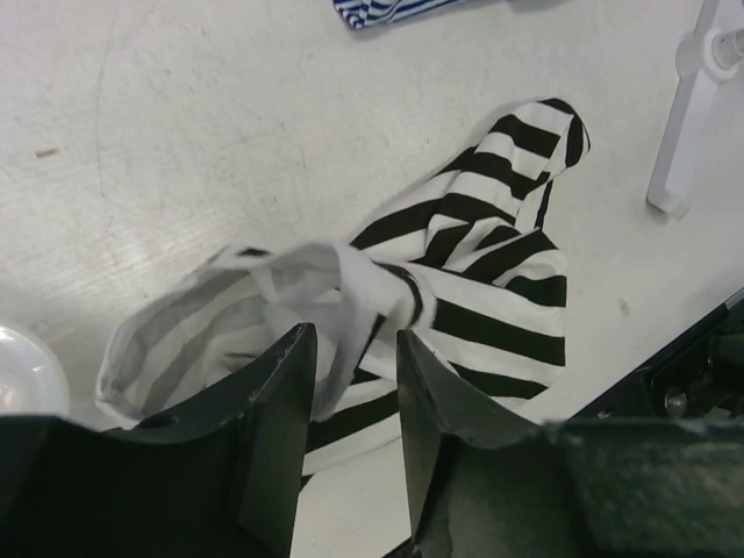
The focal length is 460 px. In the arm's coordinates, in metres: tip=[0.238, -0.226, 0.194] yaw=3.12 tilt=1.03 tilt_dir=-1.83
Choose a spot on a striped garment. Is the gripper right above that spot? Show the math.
Striped garment: at (453, 293)
Spot straight below the gripper: (271, 333)
Offset right in the picture ≈ 0.095 m
Offset up in the picture ≈ 0.025 m
Picture right, in the arm's axes = (cos(yaw), sin(yaw)) = (cos(3.12), sin(3.12)) = (-1.000, 0.022)
Picture up, in the arm's axes = (-sin(yaw), cos(yaw)) = (-0.022, -1.000)
Move = offset right × picture right + offset up × picture up = 0.095 × (-1.000, 0.022) + 0.025 × (-0.022, -1.000) = (-0.096, -0.023) m
Goal = tip + move = (0.238, -0.226) + (-0.096, -0.023) = (0.142, -0.249) m
Length of the move = √((-0.096)² + (-0.023)²) = 0.099 m
Lined up (within 0.02 m)? 0.099 ≥ 0.02, so no
